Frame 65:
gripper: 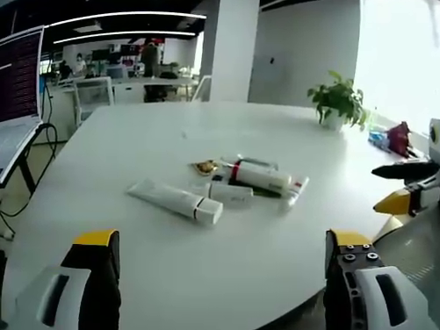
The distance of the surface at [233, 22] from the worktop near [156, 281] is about 3.2 m.
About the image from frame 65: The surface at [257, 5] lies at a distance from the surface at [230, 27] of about 0.7 m.
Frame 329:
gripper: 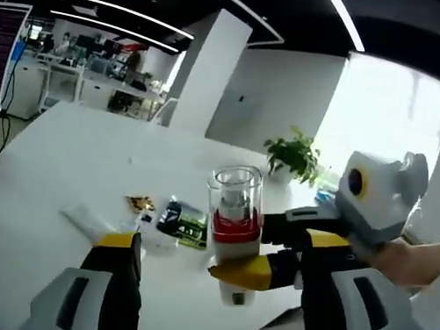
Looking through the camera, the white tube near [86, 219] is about 0.3 m away.
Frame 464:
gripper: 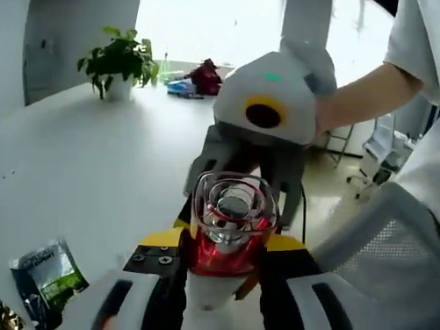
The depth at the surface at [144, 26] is 1.7 m.
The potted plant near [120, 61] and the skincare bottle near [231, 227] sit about 0.8 m from each other.
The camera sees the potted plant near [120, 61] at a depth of 0.6 m.
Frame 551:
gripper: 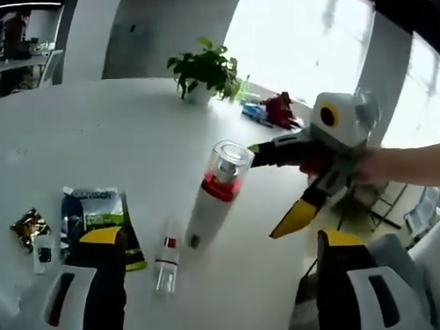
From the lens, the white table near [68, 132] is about 0.4 m away.
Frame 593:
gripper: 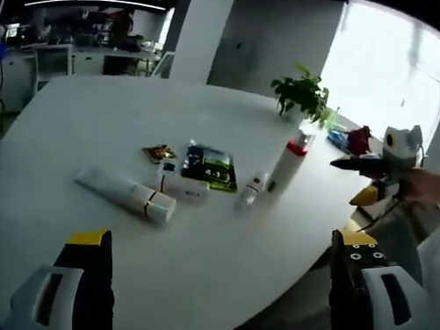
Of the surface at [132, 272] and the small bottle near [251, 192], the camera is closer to the surface at [132, 272].
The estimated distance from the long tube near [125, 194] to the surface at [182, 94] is 0.7 m.
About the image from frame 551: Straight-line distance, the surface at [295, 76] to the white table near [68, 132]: 2.3 m.
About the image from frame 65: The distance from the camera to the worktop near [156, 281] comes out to 0.2 m.
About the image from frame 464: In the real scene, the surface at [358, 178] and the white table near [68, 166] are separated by 2.8 m, point to point.
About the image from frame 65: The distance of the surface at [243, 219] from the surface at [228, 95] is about 3.0 m.
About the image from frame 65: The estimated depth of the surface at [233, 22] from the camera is 2.3 m.
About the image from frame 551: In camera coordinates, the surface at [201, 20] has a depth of 2.0 m.
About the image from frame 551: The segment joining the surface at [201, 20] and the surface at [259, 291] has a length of 2.9 m.
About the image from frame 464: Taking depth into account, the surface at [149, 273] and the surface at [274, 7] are 2.6 m apart.
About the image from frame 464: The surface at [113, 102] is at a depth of 0.7 m.
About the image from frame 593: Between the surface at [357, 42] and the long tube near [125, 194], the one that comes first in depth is the long tube near [125, 194].
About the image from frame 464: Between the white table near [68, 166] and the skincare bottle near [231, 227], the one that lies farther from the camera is the white table.
